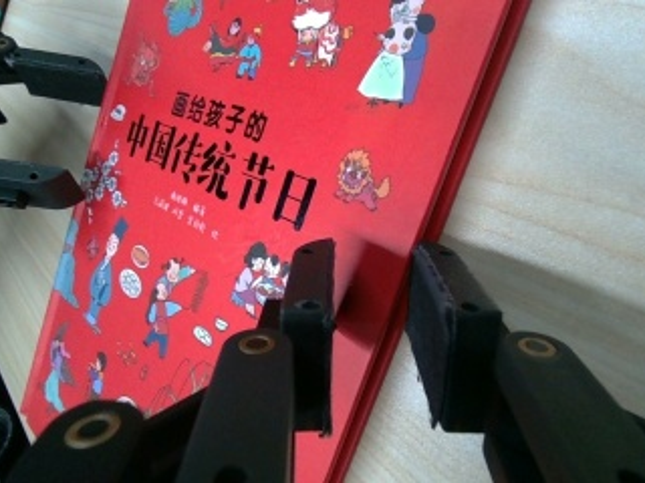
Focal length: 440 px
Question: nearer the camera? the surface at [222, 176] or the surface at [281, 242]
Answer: surface at [281, 242]

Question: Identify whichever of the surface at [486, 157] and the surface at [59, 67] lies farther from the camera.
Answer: surface at [59, 67]

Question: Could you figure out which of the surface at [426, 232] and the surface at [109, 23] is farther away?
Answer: surface at [109, 23]

